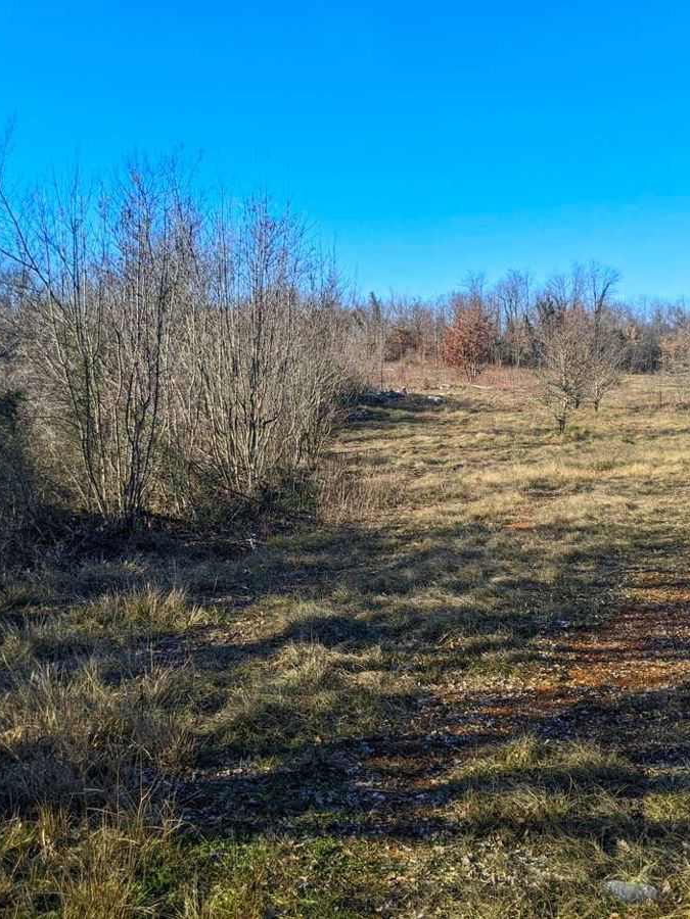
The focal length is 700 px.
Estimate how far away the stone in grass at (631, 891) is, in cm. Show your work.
Edges: (604, 888), (658, 894)
Actual span ≈ 20.0 cm
Apparent span = √((658 - 604)² + (894 - 888)²) = 54 px
Depth = focal length × actual span / apparent span = 700 × 20.0 / 54 = 259.3 cm
